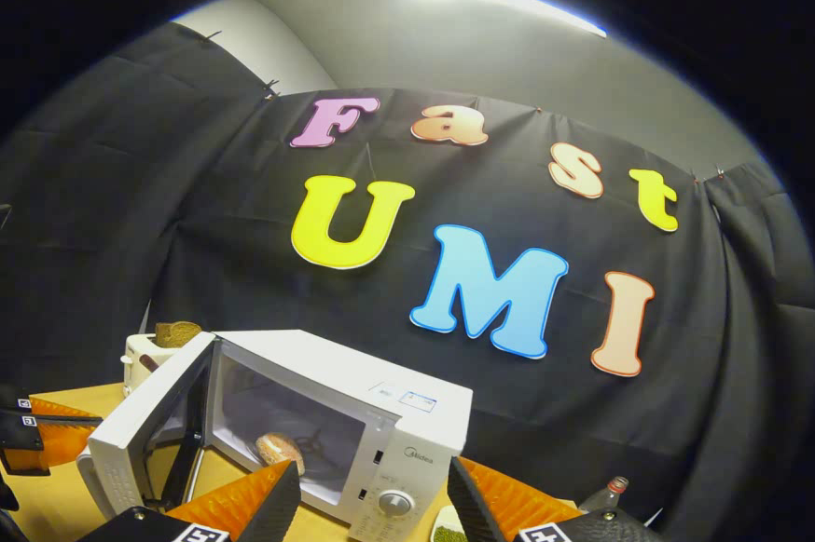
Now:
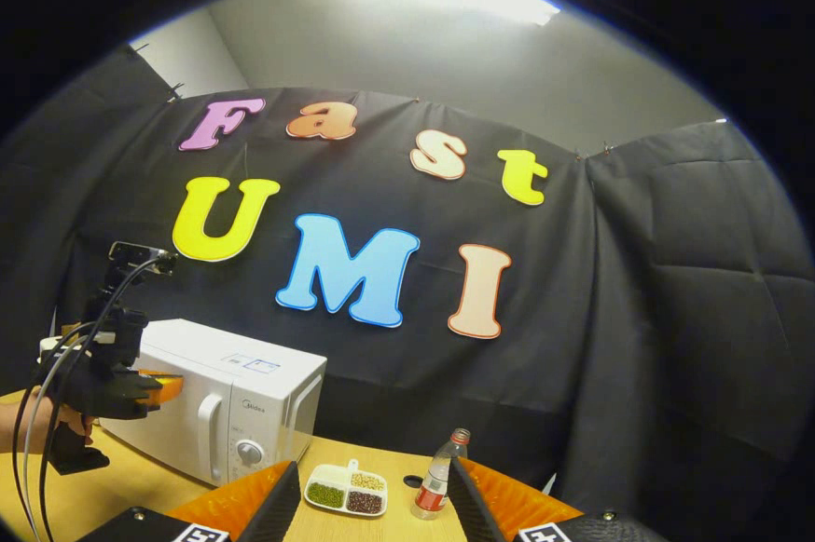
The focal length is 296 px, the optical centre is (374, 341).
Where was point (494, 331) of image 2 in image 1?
[635, 368]
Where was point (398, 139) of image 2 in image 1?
[532, 150]
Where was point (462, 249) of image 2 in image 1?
[609, 276]
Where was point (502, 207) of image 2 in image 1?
[641, 232]
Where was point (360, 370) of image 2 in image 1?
[493, 402]
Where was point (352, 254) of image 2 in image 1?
[498, 274]
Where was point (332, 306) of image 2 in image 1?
[473, 331]
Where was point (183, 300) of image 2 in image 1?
[301, 309]
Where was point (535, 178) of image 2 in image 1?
[667, 202]
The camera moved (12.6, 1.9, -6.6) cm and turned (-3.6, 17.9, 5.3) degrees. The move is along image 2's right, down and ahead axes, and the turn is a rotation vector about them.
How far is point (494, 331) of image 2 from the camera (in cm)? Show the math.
In image 1: (635, 368)
Lens distortion: too large to triangulate
Depth by eye ≈ 79.1 cm
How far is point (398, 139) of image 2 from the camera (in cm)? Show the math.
In image 1: (532, 150)
Lens distortion: too large to triangulate
Depth by eye ≈ 76.2 cm
